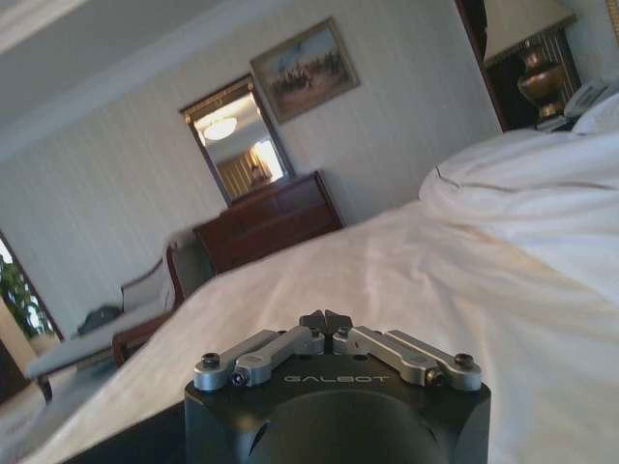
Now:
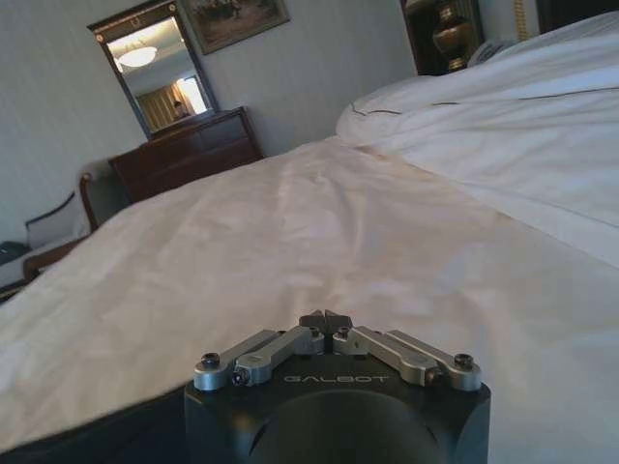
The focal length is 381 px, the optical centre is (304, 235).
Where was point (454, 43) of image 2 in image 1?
[543, 90]
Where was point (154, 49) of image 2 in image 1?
[234, 122]
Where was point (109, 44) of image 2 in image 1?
[196, 123]
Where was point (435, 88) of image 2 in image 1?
[553, 159]
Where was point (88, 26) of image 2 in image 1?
[179, 110]
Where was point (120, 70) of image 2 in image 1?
[204, 144]
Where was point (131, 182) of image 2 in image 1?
[212, 247]
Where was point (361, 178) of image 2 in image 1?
[469, 274]
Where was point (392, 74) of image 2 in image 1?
[470, 126]
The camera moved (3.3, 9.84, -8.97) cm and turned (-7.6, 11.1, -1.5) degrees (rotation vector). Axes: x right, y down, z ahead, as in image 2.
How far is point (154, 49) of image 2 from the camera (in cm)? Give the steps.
Match in image 1: (234, 122)
Lens distortion: small
With the camera's turn undone = (234, 122) rotated by (7.6, -11.1, 1.5) degrees = (152, 53)
Parallax in y = 53 − 49 = 4 px, too small to triangulate
Depth by eye ≈ 314.9 cm
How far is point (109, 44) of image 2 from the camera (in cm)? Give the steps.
Match in image 1: (196, 123)
Lens distortion: small
With the camera's turn undone = (196, 123) rotated by (7.6, -11.1, 1.5) degrees = (106, 49)
Parallax in y = 49 − 44 = 5 px, too small to triangulate
Depth by eye ≈ 310.5 cm
